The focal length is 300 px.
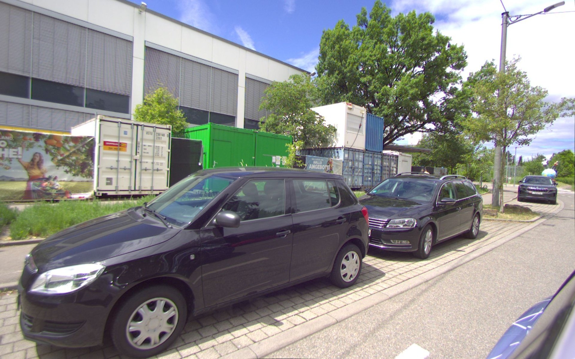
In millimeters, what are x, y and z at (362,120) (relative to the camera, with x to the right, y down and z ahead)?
(5363, -3686, 20302)

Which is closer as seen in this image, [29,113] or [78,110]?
[29,113]

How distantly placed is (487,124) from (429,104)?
51.7 ft

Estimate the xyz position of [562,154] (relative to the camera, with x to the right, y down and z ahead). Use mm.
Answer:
(69094, -5175, 73573)

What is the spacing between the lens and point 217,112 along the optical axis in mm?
23311

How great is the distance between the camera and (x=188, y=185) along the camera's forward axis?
3.82m

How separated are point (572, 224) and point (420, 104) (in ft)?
49.1

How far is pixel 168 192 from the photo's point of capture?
366 cm

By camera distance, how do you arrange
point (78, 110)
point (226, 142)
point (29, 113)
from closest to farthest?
1. point (226, 142)
2. point (29, 113)
3. point (78, 110)

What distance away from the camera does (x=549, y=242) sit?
697cm

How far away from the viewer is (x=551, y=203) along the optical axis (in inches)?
658

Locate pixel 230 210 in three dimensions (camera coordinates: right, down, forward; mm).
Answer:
(-741, 467, 4170)

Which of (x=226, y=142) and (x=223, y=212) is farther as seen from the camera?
(x=226, y=142)

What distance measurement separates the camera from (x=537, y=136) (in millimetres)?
11160

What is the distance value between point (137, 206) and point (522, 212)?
532 inches

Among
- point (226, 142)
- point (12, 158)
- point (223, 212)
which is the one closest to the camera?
point (223, 212)

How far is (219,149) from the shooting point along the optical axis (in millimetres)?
12892

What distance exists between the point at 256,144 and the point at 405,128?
23.2m

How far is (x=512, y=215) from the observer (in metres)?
10.7

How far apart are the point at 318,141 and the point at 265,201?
14.3 meters

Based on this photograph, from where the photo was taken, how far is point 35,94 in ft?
52.1

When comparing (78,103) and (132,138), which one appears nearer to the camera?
(132,138)

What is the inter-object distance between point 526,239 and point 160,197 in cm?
833
